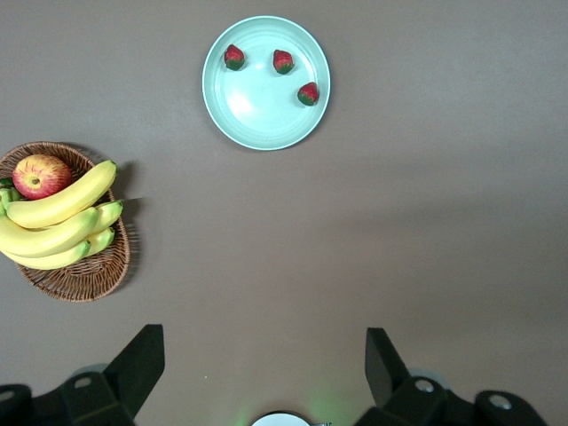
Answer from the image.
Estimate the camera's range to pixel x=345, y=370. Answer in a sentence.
It's 26.4 inches away.
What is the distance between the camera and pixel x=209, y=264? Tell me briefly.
Maybe 24.5 inches.
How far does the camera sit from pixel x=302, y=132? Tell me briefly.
Estimated at 21.8 inches.
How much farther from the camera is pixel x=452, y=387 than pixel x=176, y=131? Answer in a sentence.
Pixel x=452, y=387 is 4.4 inches farther back.
